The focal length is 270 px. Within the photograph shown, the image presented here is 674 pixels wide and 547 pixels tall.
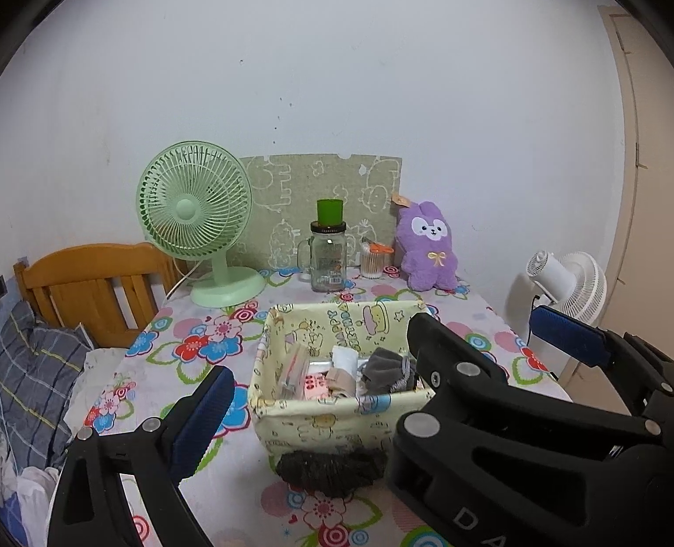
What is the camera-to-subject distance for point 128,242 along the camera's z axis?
593mm

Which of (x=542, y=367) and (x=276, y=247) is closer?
(x=542, y=367)

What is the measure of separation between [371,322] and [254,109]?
53.3 cm

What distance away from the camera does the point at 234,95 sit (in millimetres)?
498

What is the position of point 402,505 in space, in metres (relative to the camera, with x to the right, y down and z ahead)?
(0.061, 0.212, 0.176)

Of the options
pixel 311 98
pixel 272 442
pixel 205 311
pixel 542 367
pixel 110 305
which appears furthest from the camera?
pixel 110 305

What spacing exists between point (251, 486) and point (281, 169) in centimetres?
60.1

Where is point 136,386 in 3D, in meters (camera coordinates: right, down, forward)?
(-0.294, 0.159, 0.289)

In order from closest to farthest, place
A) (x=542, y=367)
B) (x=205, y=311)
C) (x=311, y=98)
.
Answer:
(x=542, y=367), (x=205, y=311), (x=311, y=98)

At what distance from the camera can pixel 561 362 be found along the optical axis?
1014 mm

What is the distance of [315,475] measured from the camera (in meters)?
0.18

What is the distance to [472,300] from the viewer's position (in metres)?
0.54

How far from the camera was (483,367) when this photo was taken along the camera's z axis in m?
0.06

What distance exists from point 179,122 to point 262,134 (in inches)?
8.76

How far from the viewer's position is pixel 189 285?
1.931ft

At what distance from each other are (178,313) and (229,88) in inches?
20.43

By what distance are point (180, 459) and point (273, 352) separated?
224 mm

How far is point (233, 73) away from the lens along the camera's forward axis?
0.47 metres

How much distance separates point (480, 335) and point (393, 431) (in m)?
0.29

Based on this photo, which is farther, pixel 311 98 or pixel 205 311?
pixel 311 98

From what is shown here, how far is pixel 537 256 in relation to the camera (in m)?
0.62

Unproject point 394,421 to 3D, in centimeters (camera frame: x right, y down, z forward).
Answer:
(5.0, 12.6, 20.3)

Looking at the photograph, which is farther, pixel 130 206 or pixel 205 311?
pixel 130 206
